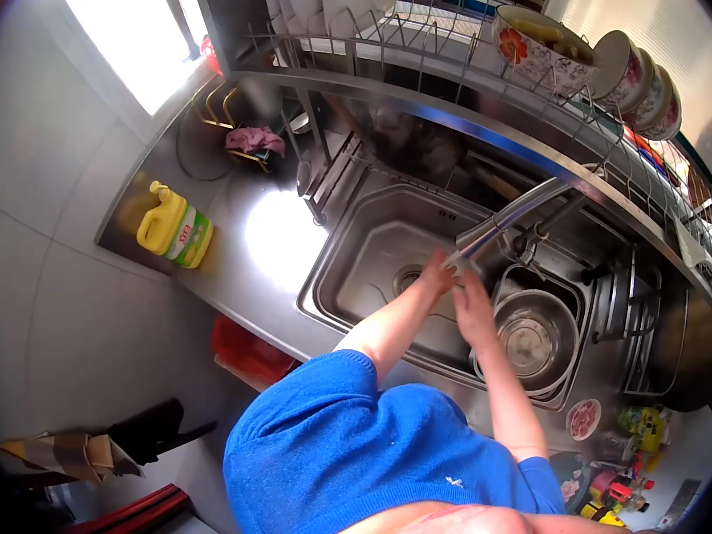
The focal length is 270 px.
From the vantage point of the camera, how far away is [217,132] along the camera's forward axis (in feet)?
1.87

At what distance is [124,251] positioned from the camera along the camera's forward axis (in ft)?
1.67

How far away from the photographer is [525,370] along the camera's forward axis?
24.48 inches

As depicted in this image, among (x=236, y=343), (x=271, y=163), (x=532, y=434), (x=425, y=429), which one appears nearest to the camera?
(x=425, y=429)

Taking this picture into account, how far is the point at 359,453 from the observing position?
7.32 inches

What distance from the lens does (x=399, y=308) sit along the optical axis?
46.5 cm

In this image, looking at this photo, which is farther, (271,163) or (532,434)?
(271,163)

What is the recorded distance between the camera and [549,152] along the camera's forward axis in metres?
0.16

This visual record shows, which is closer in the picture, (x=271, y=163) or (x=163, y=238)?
(x=163, y=238)

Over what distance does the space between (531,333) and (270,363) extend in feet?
2.58

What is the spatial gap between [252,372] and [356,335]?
58.9 centimetres

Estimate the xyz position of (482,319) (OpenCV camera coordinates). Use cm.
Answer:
(21.9, 9.4, 43.4)

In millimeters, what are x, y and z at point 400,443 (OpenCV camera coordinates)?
(39, 159, 206)

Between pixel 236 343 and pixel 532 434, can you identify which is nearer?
pixel 532 434

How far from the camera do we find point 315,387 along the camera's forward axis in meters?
0.25

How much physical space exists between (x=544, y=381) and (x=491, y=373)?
0.32 metres

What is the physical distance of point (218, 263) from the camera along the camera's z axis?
67.3cm

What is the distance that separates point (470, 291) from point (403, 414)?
0.28m

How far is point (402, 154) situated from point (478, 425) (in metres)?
0.71

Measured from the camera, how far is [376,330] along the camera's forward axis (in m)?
0.43

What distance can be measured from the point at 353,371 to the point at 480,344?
9.31 inches

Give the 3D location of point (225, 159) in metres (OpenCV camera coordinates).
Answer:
(-0.355, -0.285, 0.635)

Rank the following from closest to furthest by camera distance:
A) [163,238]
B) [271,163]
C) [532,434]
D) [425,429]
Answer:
[425,429] < [532,434] < [163,238] < [271,163]
